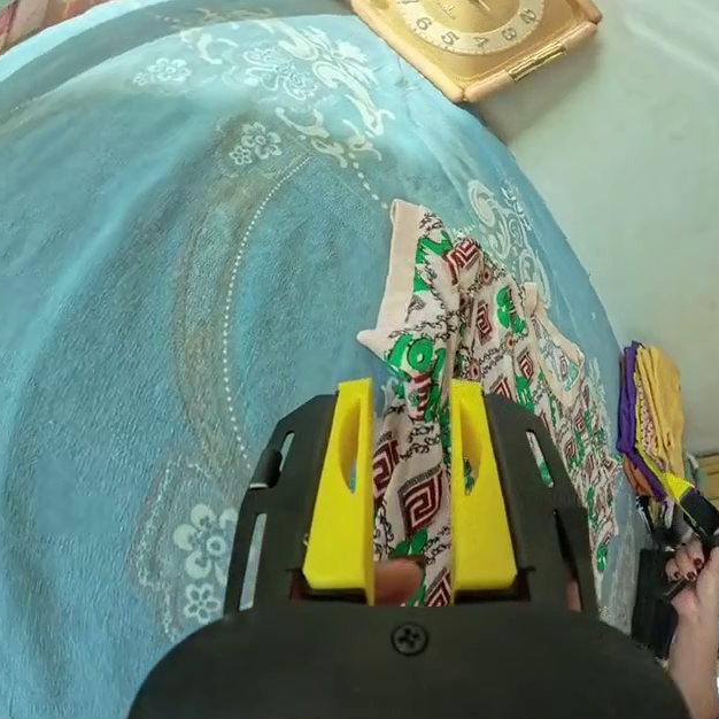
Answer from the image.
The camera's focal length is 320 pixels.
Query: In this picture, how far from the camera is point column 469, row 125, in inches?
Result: ~20.3in
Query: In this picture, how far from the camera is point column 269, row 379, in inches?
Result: ~7.3in
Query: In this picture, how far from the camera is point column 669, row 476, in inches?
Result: ~21.9in
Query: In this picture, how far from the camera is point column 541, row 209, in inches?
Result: ~25.0in
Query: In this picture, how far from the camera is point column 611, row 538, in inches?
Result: ~19.3in
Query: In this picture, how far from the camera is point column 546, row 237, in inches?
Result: ~23.3in
